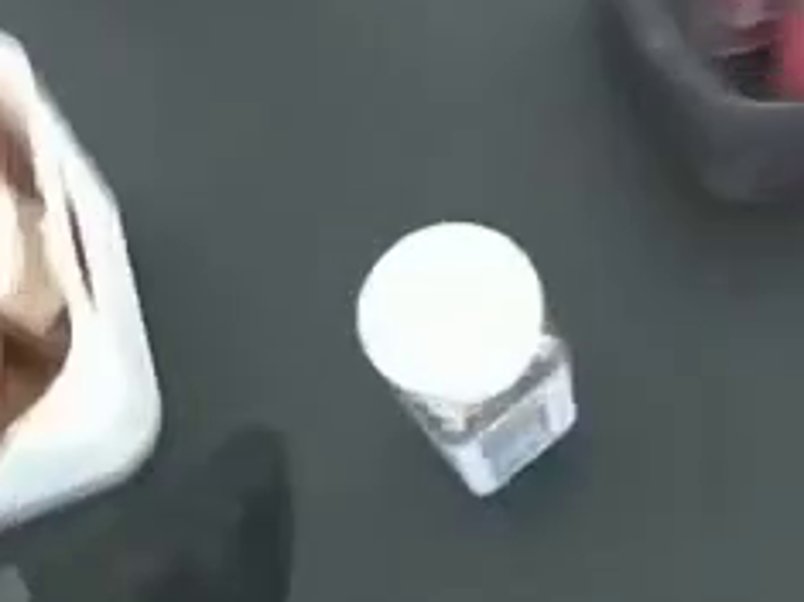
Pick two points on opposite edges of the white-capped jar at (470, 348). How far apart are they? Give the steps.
True size ≈ 4.3 cm
Edges: (404, 400), (541, 293)
Apparent size = sqrt((541 - 404)^2 + (400 - 293)^2) = 174 px
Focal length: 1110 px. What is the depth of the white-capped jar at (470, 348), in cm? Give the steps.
Depth = focal length * true size / apparent size = 1110 * 4.3 / 174 = 27.4 cm
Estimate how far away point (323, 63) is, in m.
0.44
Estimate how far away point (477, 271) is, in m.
0.28
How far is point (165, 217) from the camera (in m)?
0.42
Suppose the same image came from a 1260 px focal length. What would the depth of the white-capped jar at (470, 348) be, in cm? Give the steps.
Depth = focal length * true size / apparent size = 1260 * 4.3 / 174 = 31.1 cm
